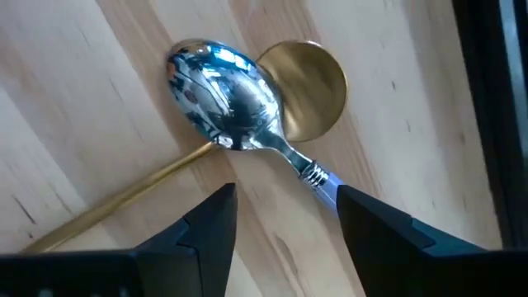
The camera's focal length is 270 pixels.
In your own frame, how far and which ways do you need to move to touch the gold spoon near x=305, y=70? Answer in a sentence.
I'd say 0.004 meters right, 0.047 meters up and 0.014 meters forward.
